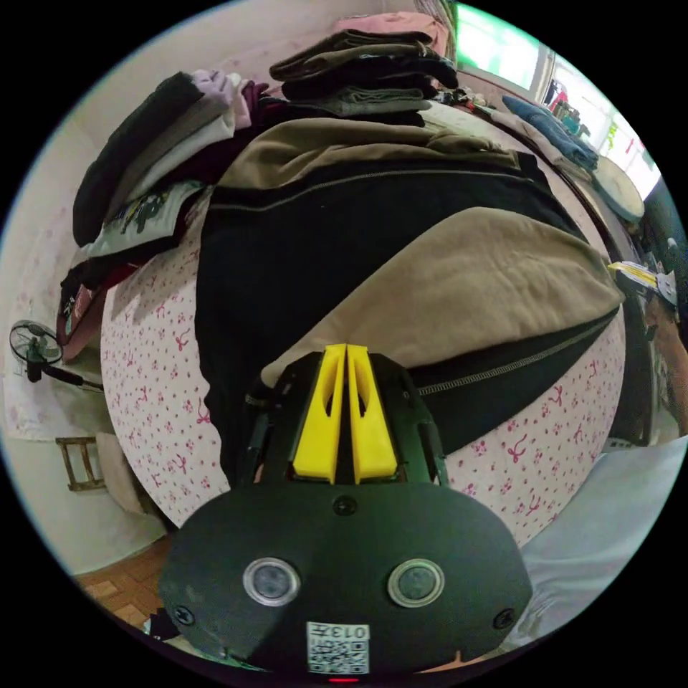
### What is the distance between pixel [179, 398] and pixel [212, 228], measured point to point, in mm?
264 mm.

### What is the distance between pixel [288, 170] and pixel [360, 311], measured point to point, in mm?
305 mm.

### What is the distance between pixel [470, 249] and pixel [353, 243], measured point to point, in mm?
145 mm.

### Figure out whether pixel [212, 228] or pixel [470, 249] is nearer the camera.
Pixel [470, 249].

### Which has the larger depth value, pixel [288, 170] or pixel [360, 311]?
Pixel [288, 170].

